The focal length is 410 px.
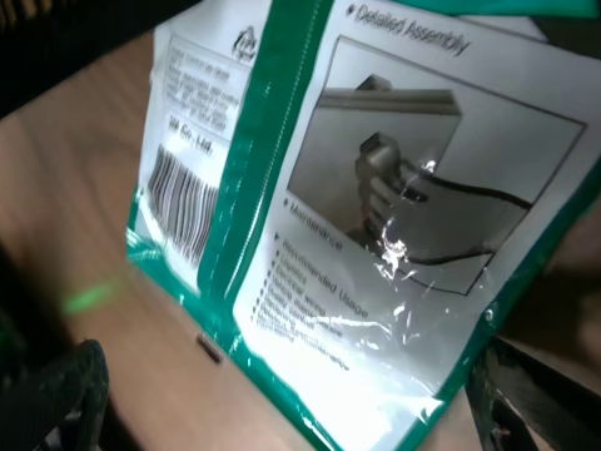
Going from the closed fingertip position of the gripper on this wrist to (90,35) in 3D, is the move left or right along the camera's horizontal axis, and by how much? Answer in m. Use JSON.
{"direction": "left", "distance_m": 0.047}

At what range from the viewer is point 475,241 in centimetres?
8.9

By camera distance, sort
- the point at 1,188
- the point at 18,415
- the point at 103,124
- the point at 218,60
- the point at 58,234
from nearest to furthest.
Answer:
the point at 18,415 → the point at 218,60 → the point at 103,124 → the point at 58,234 → the point at 1,188

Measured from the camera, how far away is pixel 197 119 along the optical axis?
0.13m

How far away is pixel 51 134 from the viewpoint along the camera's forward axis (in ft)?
0.71

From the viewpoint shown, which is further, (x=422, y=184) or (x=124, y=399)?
(x=124, y=399)

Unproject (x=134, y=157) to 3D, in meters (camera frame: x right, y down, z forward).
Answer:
(-0.073, -0.030, 0.175)

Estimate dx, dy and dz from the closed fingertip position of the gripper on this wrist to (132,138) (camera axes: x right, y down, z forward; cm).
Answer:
(-6.7, -7.2, 7.7)

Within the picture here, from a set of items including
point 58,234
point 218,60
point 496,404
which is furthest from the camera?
point 58,234

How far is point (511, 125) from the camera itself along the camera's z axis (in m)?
0.08

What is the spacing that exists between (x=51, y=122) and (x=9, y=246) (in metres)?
0.15

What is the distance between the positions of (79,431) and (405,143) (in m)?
0.09

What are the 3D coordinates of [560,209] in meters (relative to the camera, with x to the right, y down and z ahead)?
(0.050, -0.003, 0.081)

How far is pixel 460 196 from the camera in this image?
8.8 centimetres

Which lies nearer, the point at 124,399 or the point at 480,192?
the point at 480,192

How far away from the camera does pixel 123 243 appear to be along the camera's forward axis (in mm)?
199

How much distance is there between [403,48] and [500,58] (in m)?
0.02

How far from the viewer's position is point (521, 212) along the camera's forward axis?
84mm

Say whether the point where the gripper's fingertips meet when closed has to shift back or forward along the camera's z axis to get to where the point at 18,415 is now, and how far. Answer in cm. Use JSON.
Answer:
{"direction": "back", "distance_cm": 3.2}

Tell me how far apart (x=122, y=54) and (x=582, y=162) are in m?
0.16

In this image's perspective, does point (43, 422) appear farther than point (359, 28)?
No

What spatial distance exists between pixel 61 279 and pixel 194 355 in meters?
0.13

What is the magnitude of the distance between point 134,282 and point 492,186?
176 mm

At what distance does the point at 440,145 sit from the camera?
8.8 cm

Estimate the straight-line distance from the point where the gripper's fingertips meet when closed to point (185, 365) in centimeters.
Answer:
11.5

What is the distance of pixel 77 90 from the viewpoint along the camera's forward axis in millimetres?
189

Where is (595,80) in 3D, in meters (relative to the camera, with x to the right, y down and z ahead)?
(0.052, -0.025, 0.074)
